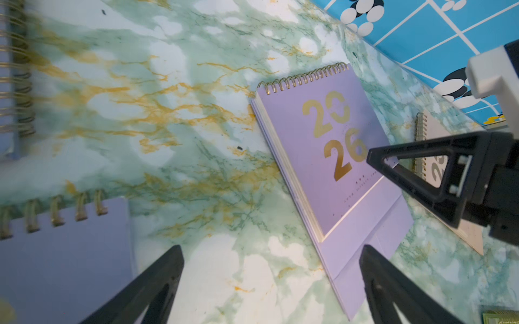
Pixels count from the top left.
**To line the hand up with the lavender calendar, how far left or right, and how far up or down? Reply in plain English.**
Move 2.2 in right and 1.1 in up.

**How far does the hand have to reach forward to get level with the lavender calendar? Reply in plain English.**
Roughly 5.2 in ahead of the tips.

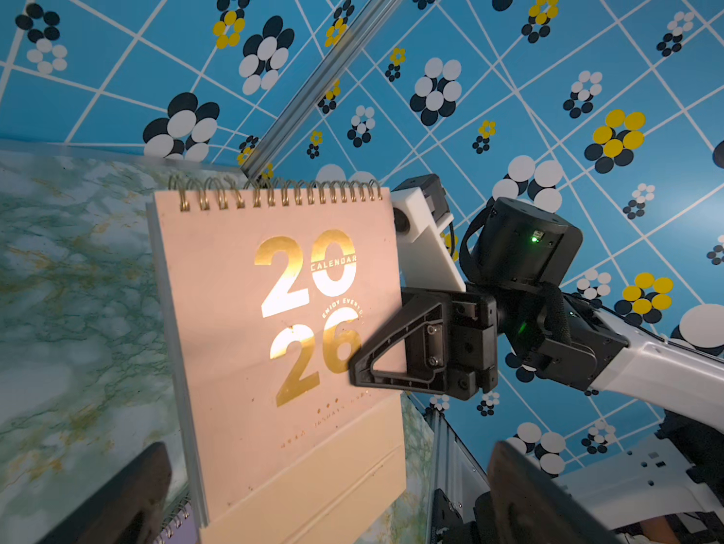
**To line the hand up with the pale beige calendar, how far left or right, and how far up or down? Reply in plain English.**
Move 0.9 in left and 0.7 in up.

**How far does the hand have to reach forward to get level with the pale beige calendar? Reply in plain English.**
Roughly 3.3 in ahead of the tips.

